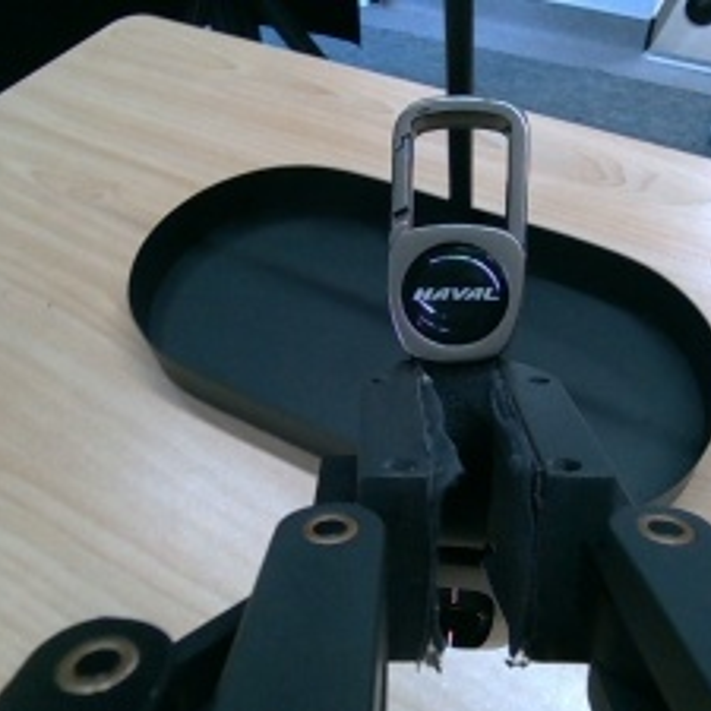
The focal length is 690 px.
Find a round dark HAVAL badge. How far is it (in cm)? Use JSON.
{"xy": [456, 292], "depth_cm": 10.8}
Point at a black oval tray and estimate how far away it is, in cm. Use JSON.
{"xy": [257, 282], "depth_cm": 38.2}
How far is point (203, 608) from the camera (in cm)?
27.6
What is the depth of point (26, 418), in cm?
33.8
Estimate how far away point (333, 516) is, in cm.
7.4
